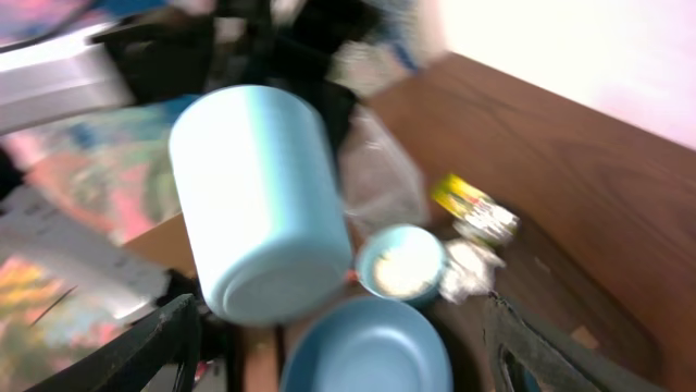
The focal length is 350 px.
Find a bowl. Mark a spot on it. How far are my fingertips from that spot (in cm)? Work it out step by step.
Where the fingertips would meet: at (343, 323), depth ≈ 9.5 cm
Bowl: at (407, 237), depth ≈ 52.5 cm
Ahead = object depth - fingertip depth = 52.5 - 9.5 = 43.0 cm
Right of the fingertips ≈ 9.4 cm
Down from the fingertips ≈ 3.1 cm
Straight-line distance = √(ahead² + right² + down²) = √(43.0² + 9.4² + 3.1²) = 44.1 cm
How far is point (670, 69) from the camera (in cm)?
46.2
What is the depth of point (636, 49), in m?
0.49
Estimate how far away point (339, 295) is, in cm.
54.7
